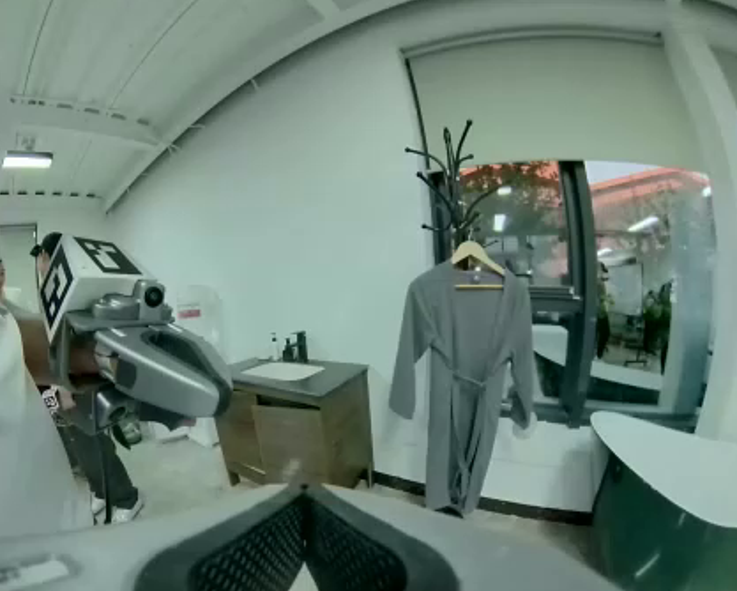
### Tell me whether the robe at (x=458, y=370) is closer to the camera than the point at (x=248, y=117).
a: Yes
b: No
a: Yes

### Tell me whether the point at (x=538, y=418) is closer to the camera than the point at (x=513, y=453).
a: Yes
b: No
b: No

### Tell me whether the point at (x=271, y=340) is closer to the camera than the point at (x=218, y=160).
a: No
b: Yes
b: Yes

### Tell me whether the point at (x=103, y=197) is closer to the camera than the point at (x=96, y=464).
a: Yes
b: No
b: No

